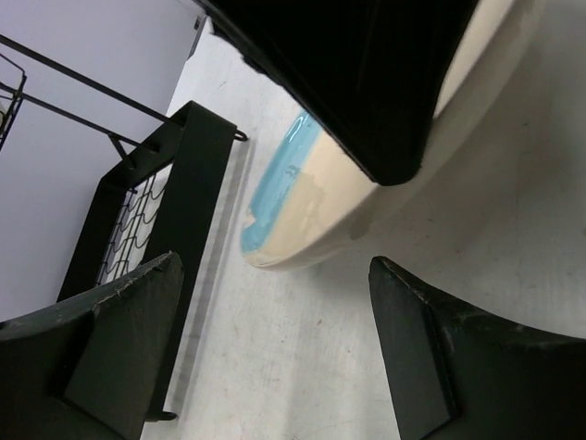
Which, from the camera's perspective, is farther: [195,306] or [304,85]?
[195,306]

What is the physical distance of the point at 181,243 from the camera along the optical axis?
311 mm

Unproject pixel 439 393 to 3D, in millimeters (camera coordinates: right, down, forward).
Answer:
(32, 38, 79)

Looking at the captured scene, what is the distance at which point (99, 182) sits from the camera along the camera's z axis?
632 millimetres

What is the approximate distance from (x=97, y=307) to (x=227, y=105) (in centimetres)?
41.9

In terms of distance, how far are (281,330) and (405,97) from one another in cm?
19.0

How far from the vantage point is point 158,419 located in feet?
0.940

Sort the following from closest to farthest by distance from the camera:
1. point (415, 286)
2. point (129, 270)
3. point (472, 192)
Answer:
point (415, 286) < point (472, 192) < point (129, 270)

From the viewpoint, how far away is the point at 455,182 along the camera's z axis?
0.188 metres

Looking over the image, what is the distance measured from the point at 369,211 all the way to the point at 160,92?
2.391 ft

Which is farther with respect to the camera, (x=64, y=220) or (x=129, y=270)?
(x=64, y=220)

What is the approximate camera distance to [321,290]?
0.759ft

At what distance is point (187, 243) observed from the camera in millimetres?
314

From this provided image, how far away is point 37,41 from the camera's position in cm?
60.2

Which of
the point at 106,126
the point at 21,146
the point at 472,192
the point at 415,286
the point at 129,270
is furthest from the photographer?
the point at 106,126

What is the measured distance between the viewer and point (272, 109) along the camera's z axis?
369 mm

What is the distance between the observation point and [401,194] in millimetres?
118

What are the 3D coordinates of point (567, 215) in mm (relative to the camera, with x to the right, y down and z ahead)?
(110, -2, 146)

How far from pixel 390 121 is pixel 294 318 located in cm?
17.3

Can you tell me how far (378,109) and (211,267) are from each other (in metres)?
0.283

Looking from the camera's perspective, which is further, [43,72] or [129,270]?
[43,72]

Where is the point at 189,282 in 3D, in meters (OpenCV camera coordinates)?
(-0.089, 0.054, 0.312)

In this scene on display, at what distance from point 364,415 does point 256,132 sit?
0.923 feet
